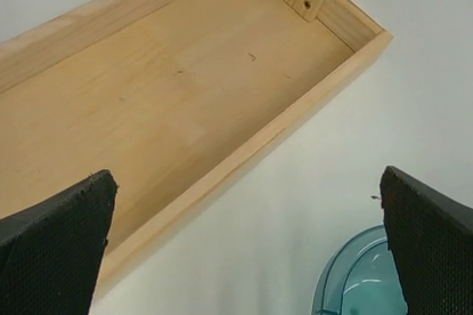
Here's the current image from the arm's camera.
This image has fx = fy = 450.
the wooden tray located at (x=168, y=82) forward offset from the jaw tips along the tool axis - 26.6 centimetres
hand lateral shift for the wooden tray - Left 8.7 centimetres
